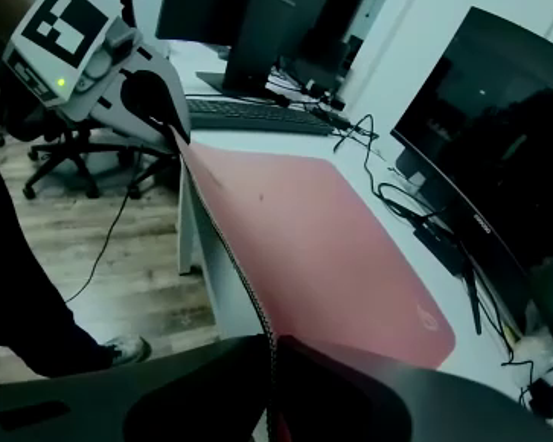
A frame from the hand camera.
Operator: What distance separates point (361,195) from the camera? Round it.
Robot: 47 cm
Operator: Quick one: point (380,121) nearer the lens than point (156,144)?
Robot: No
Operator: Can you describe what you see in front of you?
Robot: I see my gripper holding the edge of a mat on an office desk with monitors, a keyboard and cables, while another gripper holds the mat further along and a person's leg shows at the left.
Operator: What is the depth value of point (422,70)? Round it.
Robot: 61 cm
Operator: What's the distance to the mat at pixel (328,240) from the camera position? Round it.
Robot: 33 cm
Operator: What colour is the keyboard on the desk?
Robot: The keyboard is black.
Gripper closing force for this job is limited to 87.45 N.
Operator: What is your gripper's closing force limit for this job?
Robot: My closing force limit is 87.45 N.
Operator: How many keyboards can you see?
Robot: Just one.
